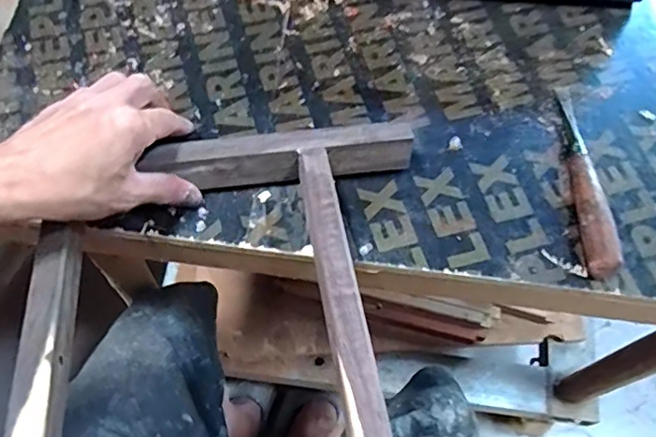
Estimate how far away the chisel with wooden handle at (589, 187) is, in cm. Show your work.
Opposite edges: (567, 89), (603, 281)
Actual span: about 14.8 cm
Apparent span = sqrt((603 - 567)^2 + (281 - 89)^2) = 195 px
Focal length: about 540 px
Distance from the camera = focal length * actual span / apparent span = 540 * 14.8 / 195 = 41.0 cm
